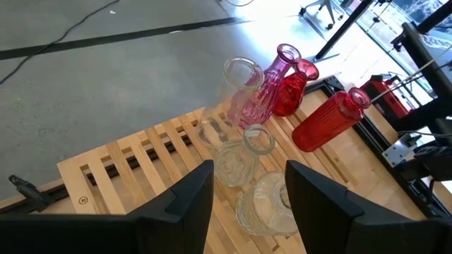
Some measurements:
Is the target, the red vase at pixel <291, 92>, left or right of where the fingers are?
right
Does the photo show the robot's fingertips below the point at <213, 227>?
no
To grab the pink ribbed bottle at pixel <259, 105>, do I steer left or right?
right
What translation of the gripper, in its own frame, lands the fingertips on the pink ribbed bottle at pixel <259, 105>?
right by 3.7 cm / down by 3.1 cm / forward by 24.9 cm
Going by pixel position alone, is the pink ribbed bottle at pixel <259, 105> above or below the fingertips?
above
